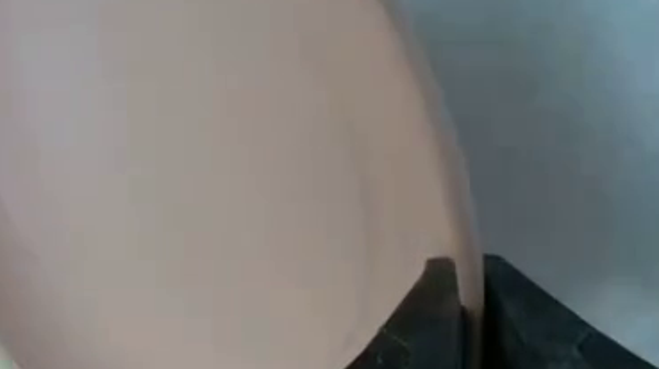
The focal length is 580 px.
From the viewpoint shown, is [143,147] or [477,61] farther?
[143,147]

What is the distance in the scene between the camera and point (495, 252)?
14.8 centimetres

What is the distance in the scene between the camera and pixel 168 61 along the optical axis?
14.7 centimetres

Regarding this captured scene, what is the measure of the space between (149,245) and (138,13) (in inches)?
2.58

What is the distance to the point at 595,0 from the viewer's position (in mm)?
125

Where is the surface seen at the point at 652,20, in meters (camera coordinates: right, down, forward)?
(0.071, -0.037, 0.118)

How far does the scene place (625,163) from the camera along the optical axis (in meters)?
0.12

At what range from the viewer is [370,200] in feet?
0.40

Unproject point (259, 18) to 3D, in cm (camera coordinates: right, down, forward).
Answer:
(-1.4, -3.4, 12.3)

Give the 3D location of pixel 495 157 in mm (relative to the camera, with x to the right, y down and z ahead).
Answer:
(43, -7, 144)

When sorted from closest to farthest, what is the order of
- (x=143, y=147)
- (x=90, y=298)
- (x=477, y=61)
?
(x=477, y=61)
(x=143, y=147)
(x=90, y=298)

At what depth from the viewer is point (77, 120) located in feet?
0.58

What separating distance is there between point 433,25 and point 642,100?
56 millimetres

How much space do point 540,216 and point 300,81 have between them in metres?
0.07

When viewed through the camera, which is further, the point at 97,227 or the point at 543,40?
the point at 97,227

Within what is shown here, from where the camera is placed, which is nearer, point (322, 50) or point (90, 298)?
point (322, 50)

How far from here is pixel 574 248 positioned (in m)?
0.14

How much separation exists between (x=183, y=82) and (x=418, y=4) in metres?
0.06

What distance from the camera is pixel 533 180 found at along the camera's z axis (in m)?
0.14

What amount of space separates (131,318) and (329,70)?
4.33 inches

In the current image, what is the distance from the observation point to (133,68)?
0.511 feet

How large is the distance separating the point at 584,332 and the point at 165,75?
0.384 feet

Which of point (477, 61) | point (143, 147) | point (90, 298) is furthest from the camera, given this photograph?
point (90, 298)
